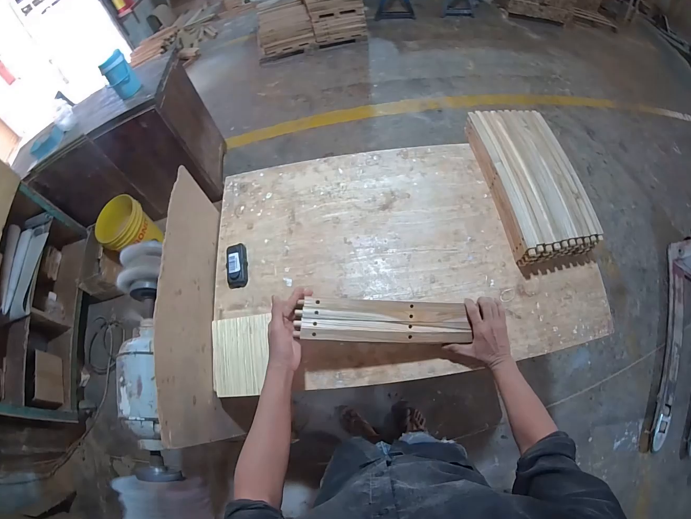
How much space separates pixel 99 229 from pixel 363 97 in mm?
1953

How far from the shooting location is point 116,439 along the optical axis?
1323mm

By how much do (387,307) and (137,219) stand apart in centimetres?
152.9

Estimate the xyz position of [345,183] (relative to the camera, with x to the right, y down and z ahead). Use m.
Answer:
(0.000, -0.197, 0.828)

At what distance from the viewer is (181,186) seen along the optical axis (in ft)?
2.051

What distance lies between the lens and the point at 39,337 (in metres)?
1.094

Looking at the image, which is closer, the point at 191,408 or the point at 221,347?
the point at 191,408

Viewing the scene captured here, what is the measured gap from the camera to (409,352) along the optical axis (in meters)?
0.635

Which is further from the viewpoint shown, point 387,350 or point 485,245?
point 485,245

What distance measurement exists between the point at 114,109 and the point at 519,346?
1.877 m

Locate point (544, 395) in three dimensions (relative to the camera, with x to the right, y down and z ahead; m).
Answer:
(1.037, 0.685, 1.327)

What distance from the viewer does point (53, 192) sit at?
1246 mm

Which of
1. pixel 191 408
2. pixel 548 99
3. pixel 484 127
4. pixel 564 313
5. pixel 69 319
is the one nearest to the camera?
pixel 191 408

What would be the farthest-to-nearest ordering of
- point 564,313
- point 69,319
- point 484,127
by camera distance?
point 69,319
point 484,127
point 564,313

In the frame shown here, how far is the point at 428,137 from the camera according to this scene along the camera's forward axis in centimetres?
187.3

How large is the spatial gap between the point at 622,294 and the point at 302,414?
6.244 ft

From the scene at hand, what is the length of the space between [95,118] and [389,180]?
1562mm

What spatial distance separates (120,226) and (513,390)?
1792 millimetres

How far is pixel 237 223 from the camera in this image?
0.813m

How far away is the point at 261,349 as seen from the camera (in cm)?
67.8

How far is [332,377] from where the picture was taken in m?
0.636

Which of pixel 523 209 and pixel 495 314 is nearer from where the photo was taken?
pixel 495 314

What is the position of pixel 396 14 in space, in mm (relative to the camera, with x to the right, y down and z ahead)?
(559, -2486, 2556)
